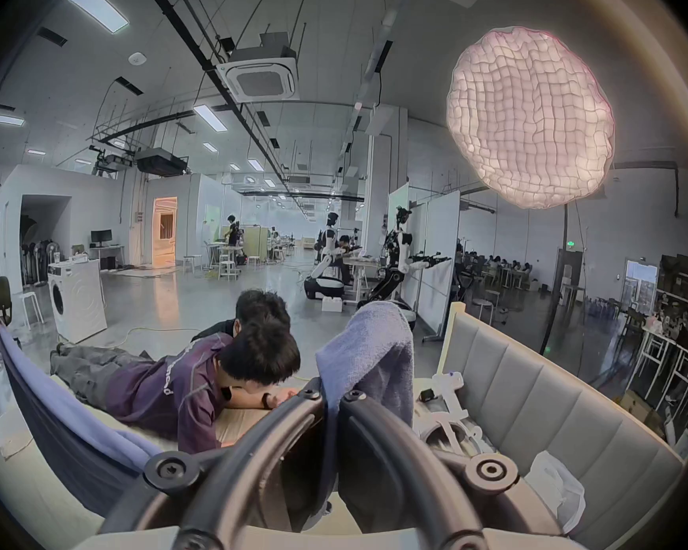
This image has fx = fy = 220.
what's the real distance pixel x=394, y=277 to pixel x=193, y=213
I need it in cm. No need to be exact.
It comes to 618 centimeters.

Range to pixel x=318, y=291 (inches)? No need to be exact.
Its depth is about 151 inches.

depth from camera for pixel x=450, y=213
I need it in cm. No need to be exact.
Depth: 241 centimeters.

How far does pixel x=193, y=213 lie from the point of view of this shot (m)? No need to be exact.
I'd estimate 5.55 meters.

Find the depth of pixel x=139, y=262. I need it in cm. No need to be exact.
I'd estimate 510 centimeters.

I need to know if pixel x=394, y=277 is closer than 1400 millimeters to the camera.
no

